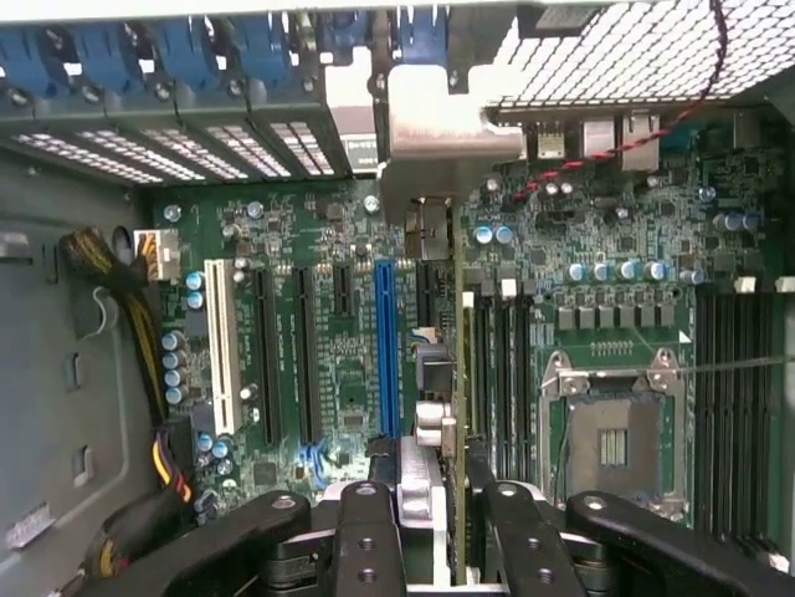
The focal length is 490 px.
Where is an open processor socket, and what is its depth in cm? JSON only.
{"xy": [615, 435], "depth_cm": 25.2}
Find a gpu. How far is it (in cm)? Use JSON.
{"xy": [457, 373], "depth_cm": 11.9}
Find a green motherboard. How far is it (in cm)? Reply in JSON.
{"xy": [348, 373], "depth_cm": 24.9}
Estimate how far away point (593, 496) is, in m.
0.103
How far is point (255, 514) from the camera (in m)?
0.095
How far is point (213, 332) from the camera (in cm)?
23.4
